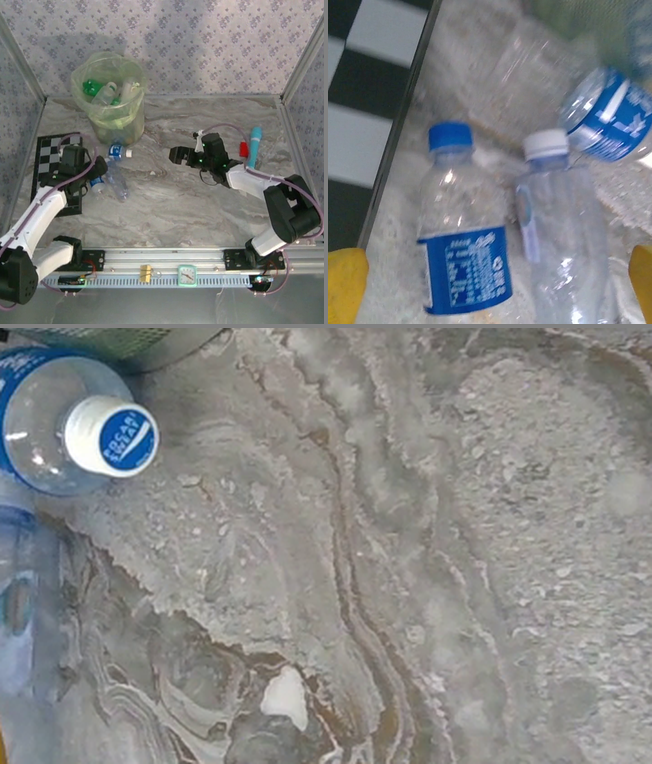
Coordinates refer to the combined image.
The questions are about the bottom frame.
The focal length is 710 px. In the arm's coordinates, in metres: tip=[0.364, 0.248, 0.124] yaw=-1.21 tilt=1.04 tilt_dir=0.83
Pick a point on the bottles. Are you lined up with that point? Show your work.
Bottles: at (37, 414)
Going straight down, the gripper lands at: (619, 752)
Gap right in the image ≈ -0.183 m
Gap up in the image ≈ 0.130 m
Image right, in the arm's axes = (cos(yaw), sin(yaw)) = (cos(-1.21), sin(-1.21)) = (0.353, -0.936)
Image up, in the arm's axes = (-sin(yaw), cos(yaw)) = (0.936, 0.353)
Move = gap right · image right + gap up · image up = -0.183 · (0.353, -0.936) + 0.130 · (0.936, 0.353) = (0.057, 0.217) m
Goal = tip + move = (0.364, 0.248) + (0.057, 0.217) = (0.421, 0.465) m
Length of the move = √(0.057² + 0.217²) = 0.224 m
Lined up (within 0.02 m)? 0.224 ≥ 0.02, so no
